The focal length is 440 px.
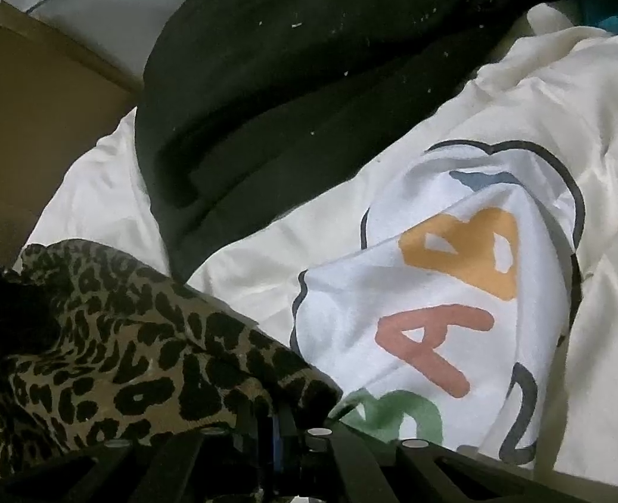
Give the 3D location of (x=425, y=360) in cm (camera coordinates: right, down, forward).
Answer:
(4.0, 3.6, 14.4)

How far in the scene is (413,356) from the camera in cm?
14.7

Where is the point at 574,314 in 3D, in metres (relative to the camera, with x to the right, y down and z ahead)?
(0.083, 0.016, 0.120)

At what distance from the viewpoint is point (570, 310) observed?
120 mm

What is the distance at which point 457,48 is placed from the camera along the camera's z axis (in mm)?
178

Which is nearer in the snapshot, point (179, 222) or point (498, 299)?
point (498, 299)

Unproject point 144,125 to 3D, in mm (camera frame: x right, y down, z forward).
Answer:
(-124, -100, 318)

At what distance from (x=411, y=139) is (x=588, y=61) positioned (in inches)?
3.55

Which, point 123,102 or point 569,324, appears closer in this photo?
point 569,324

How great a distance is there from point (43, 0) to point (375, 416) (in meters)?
0.467

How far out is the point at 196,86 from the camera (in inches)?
10.52

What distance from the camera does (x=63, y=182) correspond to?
0.445 meters

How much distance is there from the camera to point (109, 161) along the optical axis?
0.377 metres

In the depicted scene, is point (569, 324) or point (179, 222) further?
point (179, 222)

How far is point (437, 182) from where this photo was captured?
16.8 centimetres

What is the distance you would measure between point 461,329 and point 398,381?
2.8 centimetres

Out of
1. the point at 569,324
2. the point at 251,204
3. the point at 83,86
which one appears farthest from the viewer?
the point at 83,86

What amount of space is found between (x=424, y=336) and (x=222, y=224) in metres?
0.128

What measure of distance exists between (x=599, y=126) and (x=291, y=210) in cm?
14.5

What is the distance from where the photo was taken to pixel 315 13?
23.9 cm

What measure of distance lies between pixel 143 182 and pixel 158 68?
107 millimetres

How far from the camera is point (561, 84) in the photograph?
0.151 m

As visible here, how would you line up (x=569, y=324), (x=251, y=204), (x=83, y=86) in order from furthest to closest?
(x=83, y=86)
(x=251, y=204)
(x=569, y=324)
